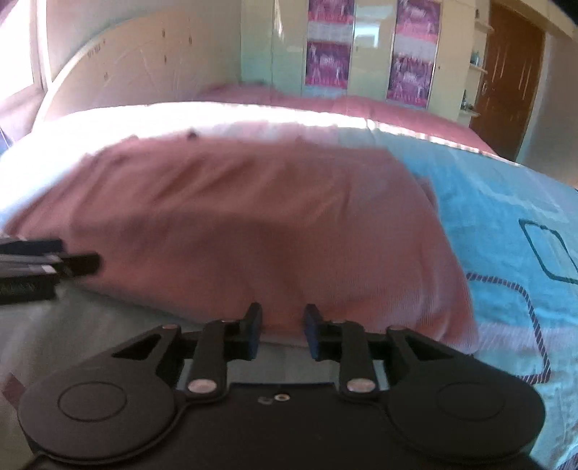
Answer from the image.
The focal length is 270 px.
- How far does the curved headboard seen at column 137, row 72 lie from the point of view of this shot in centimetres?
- It's about 93 centimeters away.
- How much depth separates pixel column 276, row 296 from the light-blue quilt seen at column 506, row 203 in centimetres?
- Close to 12 centimeters.
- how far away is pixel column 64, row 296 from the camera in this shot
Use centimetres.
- I'd estimate 16 centimeters.
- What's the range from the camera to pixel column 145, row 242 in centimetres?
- 20 centimeters from the camera.
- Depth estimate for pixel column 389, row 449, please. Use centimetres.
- It's roughly 4 centimeters from the lens.
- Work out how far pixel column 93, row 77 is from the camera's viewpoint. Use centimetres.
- Approximately 69 centimeters.
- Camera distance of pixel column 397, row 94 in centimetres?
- Estimated at 195 centimeters.
